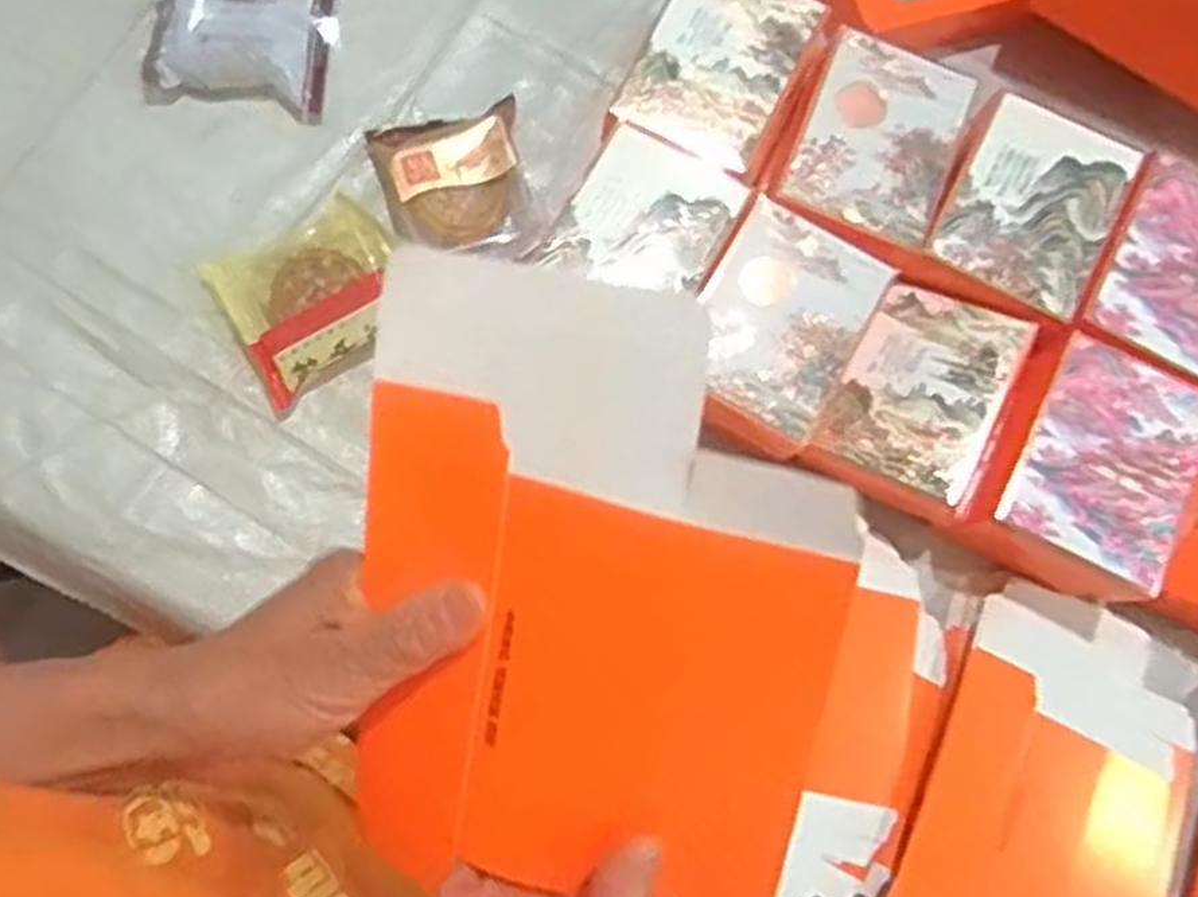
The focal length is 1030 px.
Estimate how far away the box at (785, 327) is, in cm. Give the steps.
Opposite edges: (826, 231), (720, 429)
Actual size ≈ 14.1 cm
Size in the image = √((826 − 720)² + (429 − 231)²) = 225 px
Depth = focal length × actual size / size in the image = 1030 × 14.1 / 225 = 64.5 cm
